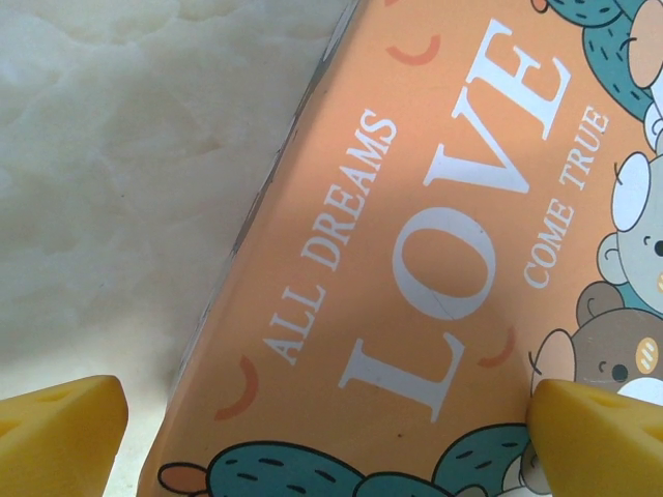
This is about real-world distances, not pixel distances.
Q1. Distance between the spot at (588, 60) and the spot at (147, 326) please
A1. 15cm

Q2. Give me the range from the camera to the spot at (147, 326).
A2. 14cm

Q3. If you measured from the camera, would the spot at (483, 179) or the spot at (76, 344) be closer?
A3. the spot at (483, 179)

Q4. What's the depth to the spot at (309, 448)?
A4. 8cm

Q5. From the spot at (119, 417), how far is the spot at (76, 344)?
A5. 5cm

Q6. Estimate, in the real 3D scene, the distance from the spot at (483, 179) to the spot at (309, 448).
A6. 7cm

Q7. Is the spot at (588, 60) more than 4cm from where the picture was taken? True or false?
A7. true

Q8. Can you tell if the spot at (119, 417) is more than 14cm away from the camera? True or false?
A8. false

